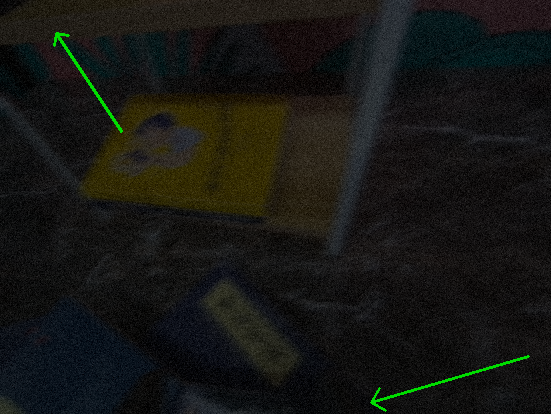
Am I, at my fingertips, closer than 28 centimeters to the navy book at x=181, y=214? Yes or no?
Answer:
Yes.
